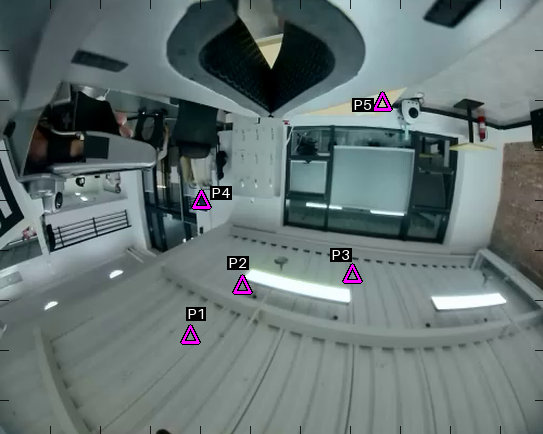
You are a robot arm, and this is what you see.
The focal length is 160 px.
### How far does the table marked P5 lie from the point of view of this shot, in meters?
0.80 metres

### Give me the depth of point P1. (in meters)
1.59 metres

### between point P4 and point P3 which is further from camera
Point P4

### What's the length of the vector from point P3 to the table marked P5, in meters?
2.69 metres

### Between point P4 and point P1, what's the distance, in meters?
3.49 metres

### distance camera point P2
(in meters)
2.51 metres

